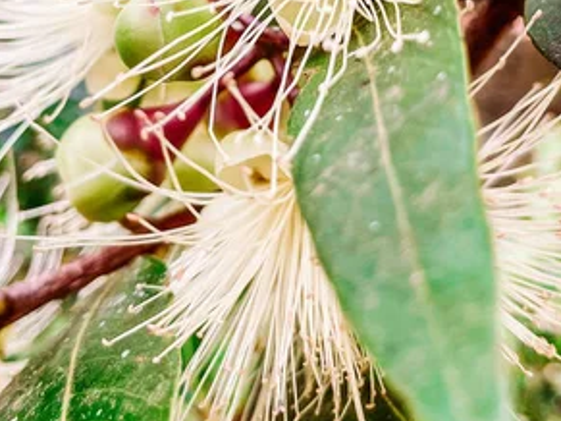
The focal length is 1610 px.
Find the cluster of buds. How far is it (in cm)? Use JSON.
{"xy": [172, 111], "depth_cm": 24.7}
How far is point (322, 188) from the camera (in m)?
0.19
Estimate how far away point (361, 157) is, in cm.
19.1
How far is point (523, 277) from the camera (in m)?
0.26
